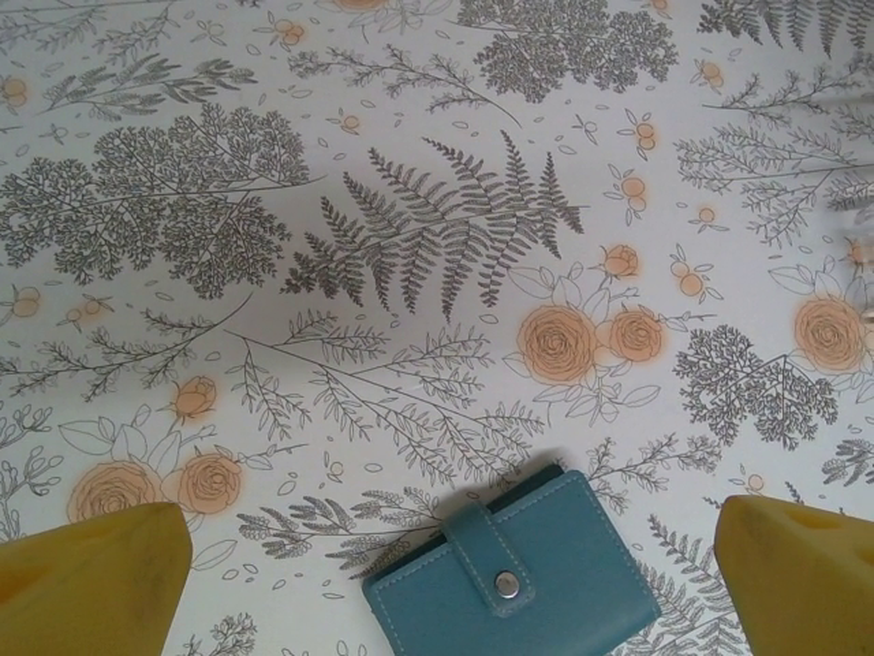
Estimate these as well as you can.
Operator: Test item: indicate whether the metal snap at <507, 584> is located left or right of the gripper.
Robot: right
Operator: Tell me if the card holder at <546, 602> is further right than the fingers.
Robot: yes
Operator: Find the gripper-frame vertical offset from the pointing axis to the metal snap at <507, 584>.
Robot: down: 11.3 cm
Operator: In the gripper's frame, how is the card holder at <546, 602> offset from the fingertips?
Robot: right: 4.1 cm; down: 12.3 cm; forward: 7.7 cm
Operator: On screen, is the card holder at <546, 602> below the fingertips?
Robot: yes
